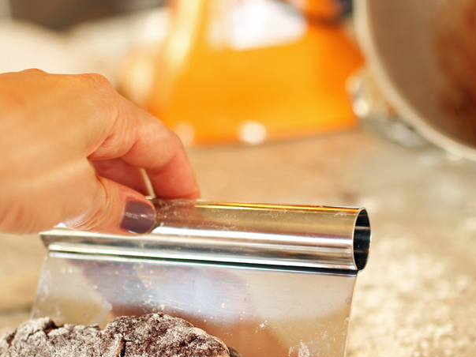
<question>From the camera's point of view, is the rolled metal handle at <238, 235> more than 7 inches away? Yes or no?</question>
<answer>Yes.</answer>
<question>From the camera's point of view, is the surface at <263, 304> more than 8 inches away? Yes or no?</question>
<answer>Yes.</answer>
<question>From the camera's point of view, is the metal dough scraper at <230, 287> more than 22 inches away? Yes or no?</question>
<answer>No.</answer>
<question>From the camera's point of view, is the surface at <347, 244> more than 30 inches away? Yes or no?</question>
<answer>No.</answer>
